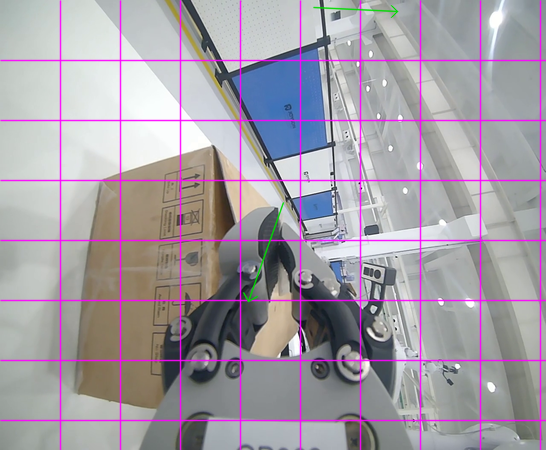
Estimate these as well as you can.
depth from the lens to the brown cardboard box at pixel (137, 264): 0.2 m
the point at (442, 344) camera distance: 5.0 m
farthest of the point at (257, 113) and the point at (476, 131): the point at (476, 131)
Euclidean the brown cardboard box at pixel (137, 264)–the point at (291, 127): 2.9 m
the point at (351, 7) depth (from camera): 5.4 m
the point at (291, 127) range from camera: 2.7 m
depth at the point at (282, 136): 2.9 m
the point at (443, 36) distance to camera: 3.9 m
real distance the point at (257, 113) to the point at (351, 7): 6.1 m
